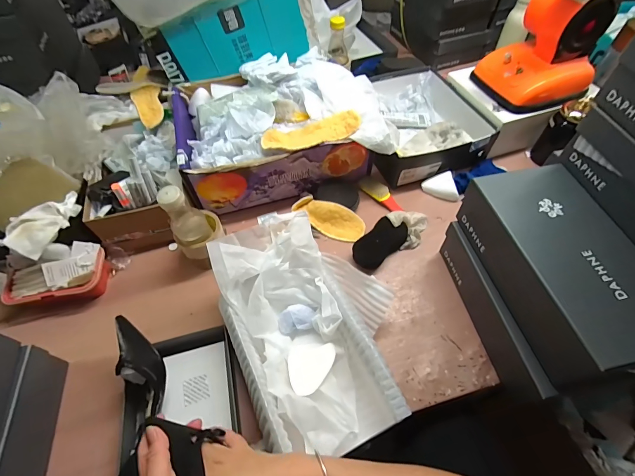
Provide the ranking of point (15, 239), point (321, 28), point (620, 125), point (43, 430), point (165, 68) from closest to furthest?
1. point (620, 125)
2. point (43, 430)
3. point (15, 239)
4. point (165, 68)
5. point (321, 28)

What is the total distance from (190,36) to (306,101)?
286 millimetres

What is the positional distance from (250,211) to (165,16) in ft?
1.391

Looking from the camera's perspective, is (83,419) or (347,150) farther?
(347,150)

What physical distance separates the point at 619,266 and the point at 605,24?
1.788 ft

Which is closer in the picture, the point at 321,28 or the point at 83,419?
the point at 83,419

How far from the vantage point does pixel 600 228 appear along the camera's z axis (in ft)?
1.515

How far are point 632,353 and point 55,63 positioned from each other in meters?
1.245

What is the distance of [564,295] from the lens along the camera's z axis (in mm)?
399

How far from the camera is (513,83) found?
71.9 centimetres

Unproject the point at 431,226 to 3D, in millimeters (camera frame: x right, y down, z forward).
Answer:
(247, -26, 710)

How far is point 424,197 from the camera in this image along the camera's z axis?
0.745 metres

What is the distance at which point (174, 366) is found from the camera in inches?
21.37

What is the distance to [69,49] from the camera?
92.8 centimetres

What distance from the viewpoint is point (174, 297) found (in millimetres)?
601

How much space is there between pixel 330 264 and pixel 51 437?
50.6 cm

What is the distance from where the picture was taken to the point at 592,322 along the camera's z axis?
37.8cm

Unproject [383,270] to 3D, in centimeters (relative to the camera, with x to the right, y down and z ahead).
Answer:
(13.2, 6.5, 65.1)

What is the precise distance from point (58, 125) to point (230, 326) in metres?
0.495

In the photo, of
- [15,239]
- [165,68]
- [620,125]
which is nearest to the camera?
[620,125]

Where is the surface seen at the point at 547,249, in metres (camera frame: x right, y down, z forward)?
(0.306, 0.015, 0.434)

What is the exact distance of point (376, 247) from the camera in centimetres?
65.2

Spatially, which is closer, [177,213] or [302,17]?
[177,213]
